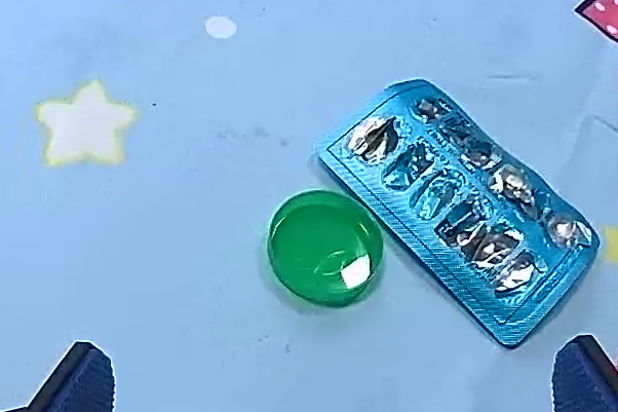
1. How much jaw opening does the green bottle cap at (323, 235) require, in centimetres?
3.8 centimetres
